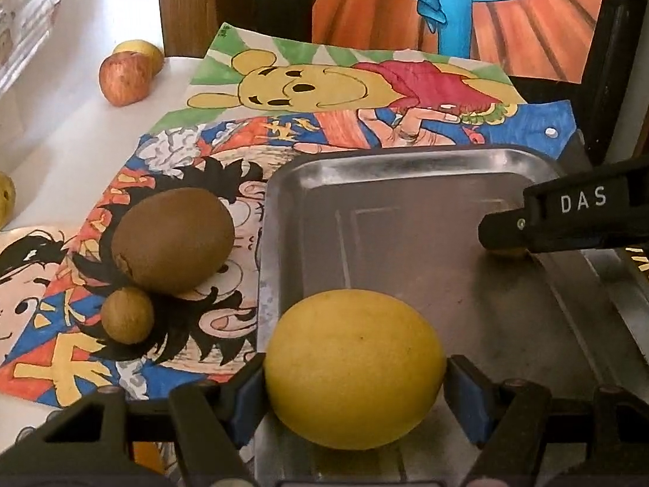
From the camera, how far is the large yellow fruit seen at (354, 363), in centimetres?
about 11.9 centimetres
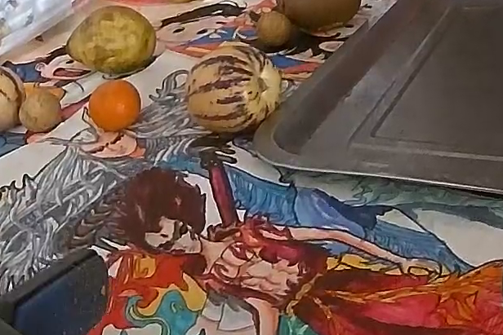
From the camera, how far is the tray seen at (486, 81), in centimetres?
about 35.7 centimetres
